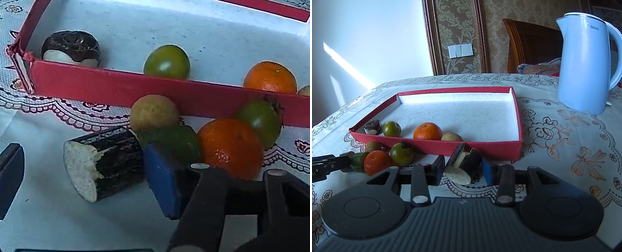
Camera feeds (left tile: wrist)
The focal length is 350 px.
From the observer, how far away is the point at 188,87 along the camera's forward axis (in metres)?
0.227

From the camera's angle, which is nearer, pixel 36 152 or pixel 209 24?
pixel 36 152

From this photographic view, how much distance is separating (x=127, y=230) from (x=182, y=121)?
3.85 inches

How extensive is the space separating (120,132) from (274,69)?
148 millimetres

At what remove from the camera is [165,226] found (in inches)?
6.94

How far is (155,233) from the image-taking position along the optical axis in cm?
17.2

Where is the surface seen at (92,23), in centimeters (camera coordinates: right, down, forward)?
(-5.9, -9.8, 32.4)

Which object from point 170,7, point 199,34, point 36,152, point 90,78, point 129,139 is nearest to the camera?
point 129,139

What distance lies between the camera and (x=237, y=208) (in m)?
0.104

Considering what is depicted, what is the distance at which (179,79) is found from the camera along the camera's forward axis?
0.732 feet

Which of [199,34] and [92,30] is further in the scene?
[199,34]

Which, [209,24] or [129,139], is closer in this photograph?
[129,139]

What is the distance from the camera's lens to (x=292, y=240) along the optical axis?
0.225 feet

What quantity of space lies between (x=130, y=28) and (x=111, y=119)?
0.450ft

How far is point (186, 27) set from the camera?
36.1 cm

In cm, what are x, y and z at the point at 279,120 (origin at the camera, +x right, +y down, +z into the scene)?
(8.4, -0.1, 22.8)

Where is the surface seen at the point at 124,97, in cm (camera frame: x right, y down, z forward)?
(-2.0, -1.9, 23.0)

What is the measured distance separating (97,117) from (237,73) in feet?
0.481

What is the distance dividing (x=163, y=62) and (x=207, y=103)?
0.137ft

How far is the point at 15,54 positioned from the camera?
20.2 cm

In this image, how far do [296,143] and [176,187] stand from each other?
177mm

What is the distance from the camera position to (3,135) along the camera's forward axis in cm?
19.2

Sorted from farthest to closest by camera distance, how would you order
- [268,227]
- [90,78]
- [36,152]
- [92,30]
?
1. [92,30]
2. [90,78]
3. [36,152]
4. [268,227]
